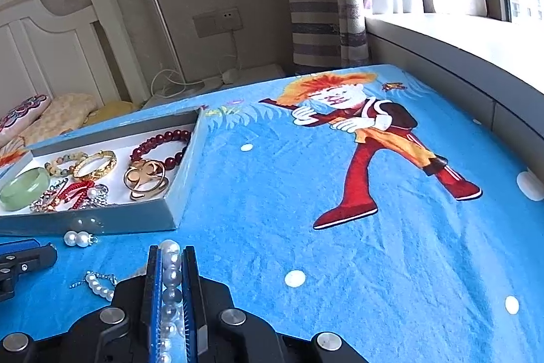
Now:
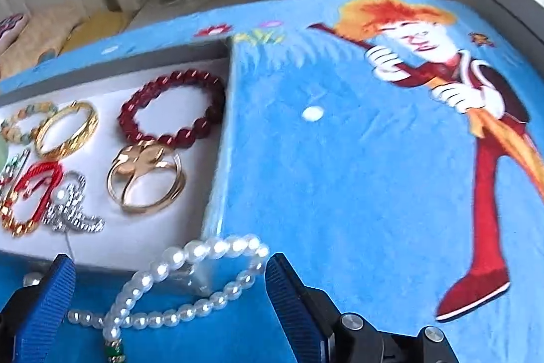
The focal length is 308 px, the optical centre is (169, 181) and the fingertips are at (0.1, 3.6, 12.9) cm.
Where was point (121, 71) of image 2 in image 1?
[131, 133]
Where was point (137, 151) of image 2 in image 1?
[141, 165]
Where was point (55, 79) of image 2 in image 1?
[85, 136]
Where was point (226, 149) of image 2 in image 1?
[186, 162]
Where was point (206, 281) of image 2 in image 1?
[174, 215]
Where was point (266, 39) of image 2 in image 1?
[229, 111]
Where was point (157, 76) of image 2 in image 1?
[155, 134]
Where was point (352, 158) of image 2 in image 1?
[266, 164]
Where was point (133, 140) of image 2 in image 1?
[138, 163]
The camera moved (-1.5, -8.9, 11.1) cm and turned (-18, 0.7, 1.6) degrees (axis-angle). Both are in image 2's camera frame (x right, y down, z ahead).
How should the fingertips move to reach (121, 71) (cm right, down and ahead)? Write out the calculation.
Same point in image 1: (131, 133)
Lens distortion: too large to triangulate
Estimated depth: about 24.4 cm
Right of the camera: about -4.1 cm
Down from the camera: about -9.2 cm
Offset = (right, down, depth) - fingertips = (-4.1, -9.2, 24.4) - (0.1, 3.6, 12.9) = (-4.2, -12.8, 11.5) cm
Between the fingers? no
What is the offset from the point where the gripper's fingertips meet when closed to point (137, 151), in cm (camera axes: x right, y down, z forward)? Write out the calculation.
Same point in image 1: (141, 165)
Lens distortion: small
With the camera's turn undone = (141, 165) rotated by (18, -0.7, -1.6) degrees = (133, 64)
Shift in y = 64 - 151 = -87 px
Pixels from centre = 64 - 181 = -117 px
Depth = (focal length * move down - pixels from centre * move ahead) / shift = (308 * (-8.9) - (-117) * 11.1) / (-87) = (-2741.2 - (-1298.7)) / (-87) = -1442.5 / (-87) = 16.6 cm
Right of the camera = (x - centre x) * depth / focal length = (137 - 169) * 16.6 / 308 = -1.7 cm
Down from the camera = (y - centre y) * depth / focal length = (151 - 181) * 16.6 / 308 = -1.6 cm
Offset = (right, down, depth) - fingertips = (-1.7, -1.6, 16.6) - (0.1, 3.6, 12.9) = (-1.8, -5.2, 3.7) cm
Between the fingers? no
